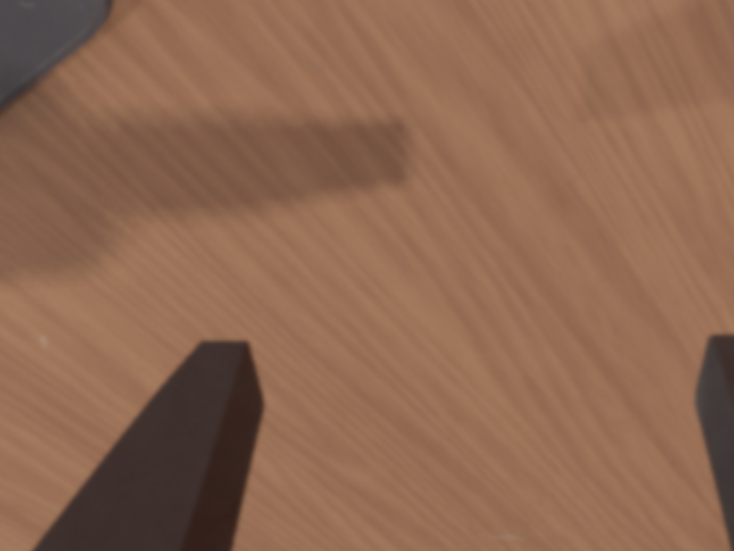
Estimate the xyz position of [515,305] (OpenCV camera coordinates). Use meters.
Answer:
(0.037, 0.008, 0.205)

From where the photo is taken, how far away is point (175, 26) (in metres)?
0.166

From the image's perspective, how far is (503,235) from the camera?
192 mm

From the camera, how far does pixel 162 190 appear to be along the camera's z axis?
19.1cm

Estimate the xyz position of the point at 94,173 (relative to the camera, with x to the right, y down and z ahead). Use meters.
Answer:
(-0.058, -0.022, 0.189)

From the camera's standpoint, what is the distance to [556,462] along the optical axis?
24.5cm

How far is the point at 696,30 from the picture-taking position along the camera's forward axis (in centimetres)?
15.6

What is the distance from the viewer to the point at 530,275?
199 millimetres

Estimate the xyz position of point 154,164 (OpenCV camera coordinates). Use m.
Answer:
(-0.045, -0.024, 0.187)

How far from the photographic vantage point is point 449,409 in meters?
0.233

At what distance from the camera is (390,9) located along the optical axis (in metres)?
0.159

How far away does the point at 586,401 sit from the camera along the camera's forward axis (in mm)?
227
